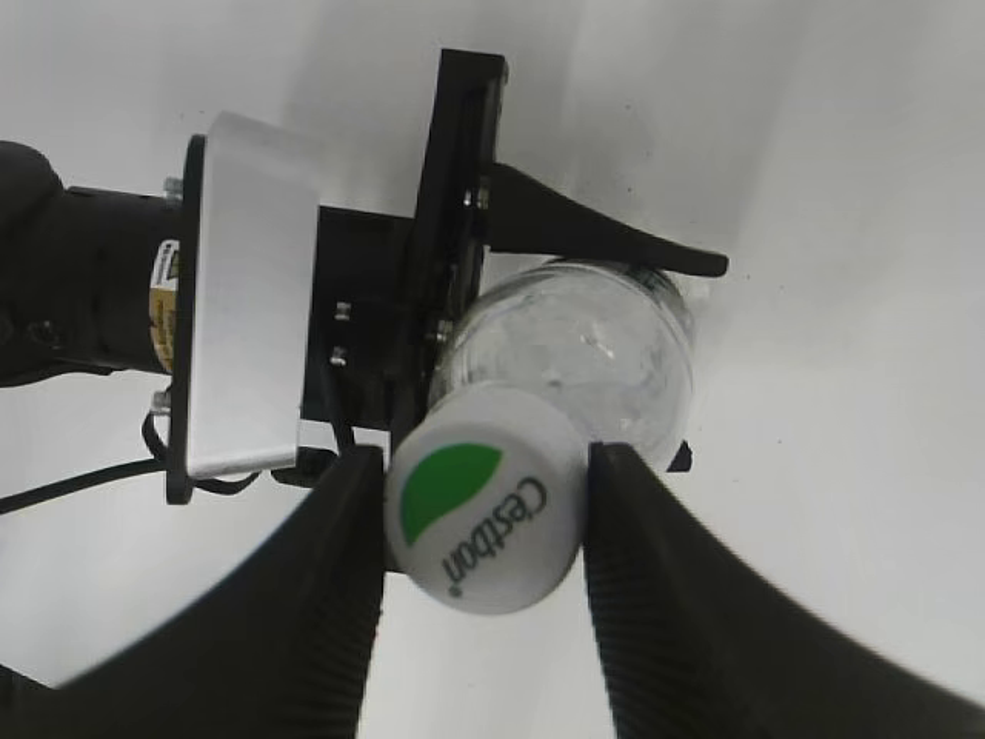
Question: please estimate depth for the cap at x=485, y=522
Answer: 11.2 cm

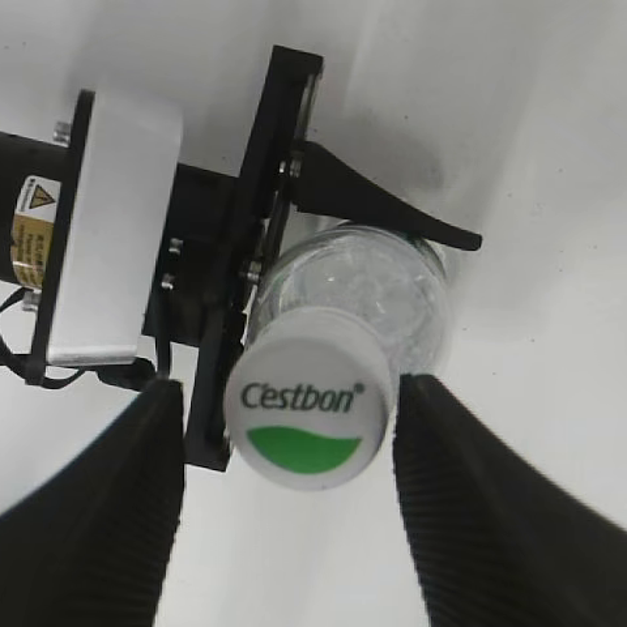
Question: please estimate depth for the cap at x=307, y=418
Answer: 11.6 cm

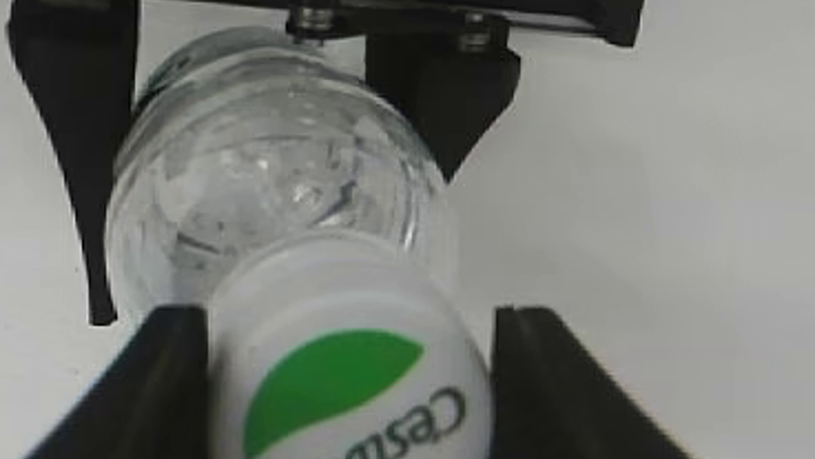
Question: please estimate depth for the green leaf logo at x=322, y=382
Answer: 10.8 cm

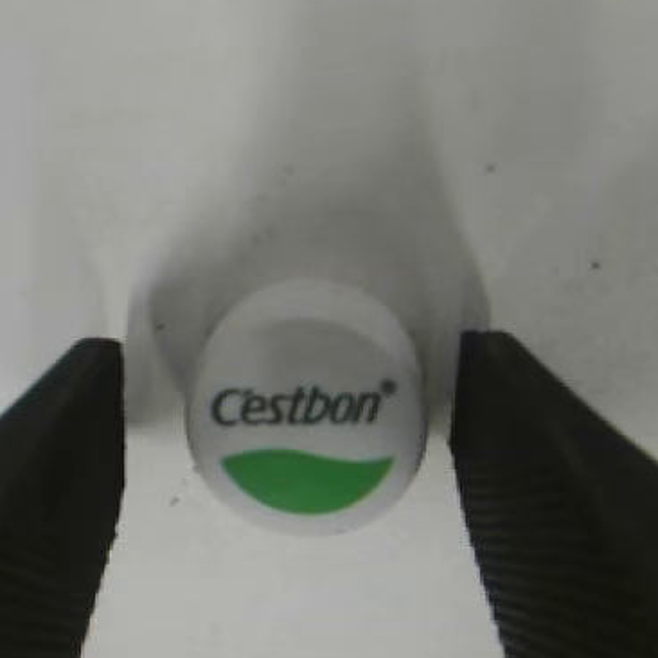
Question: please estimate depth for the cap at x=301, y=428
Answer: 10.0 cm

